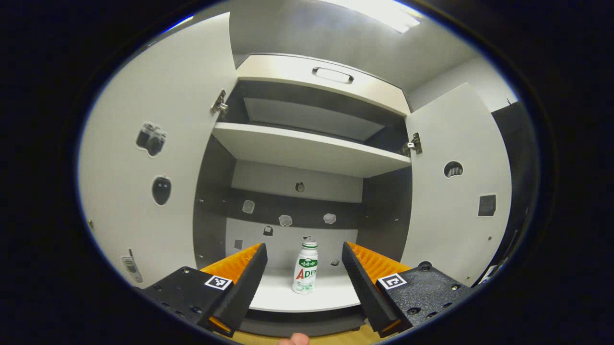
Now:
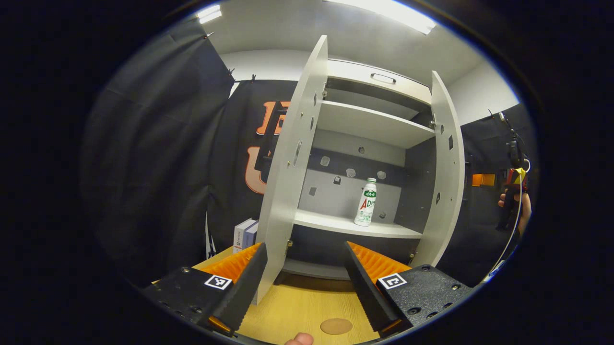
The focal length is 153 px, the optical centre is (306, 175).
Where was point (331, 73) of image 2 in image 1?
[246, 72]
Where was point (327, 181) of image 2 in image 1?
[255, 232]
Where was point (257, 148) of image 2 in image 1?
hidden
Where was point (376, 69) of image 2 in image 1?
[321, 62]
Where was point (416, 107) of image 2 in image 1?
[382, 119]
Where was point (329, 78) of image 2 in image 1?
[241, 82]
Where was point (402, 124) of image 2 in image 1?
[359, 153]
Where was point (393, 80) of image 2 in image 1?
[349, 78]
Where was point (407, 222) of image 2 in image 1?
hidden
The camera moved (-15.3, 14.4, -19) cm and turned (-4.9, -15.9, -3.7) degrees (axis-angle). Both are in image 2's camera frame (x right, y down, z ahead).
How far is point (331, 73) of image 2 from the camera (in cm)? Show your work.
Match in image 1: (246, 72)
Lens distortion: too large to triangulate
Estimated depth ~ 48.1 cm
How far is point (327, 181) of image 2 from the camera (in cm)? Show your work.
Match in image 1: (255, 232)
Lens distortion: too large to triangulate
Estimated depth ~ 72.1 cm
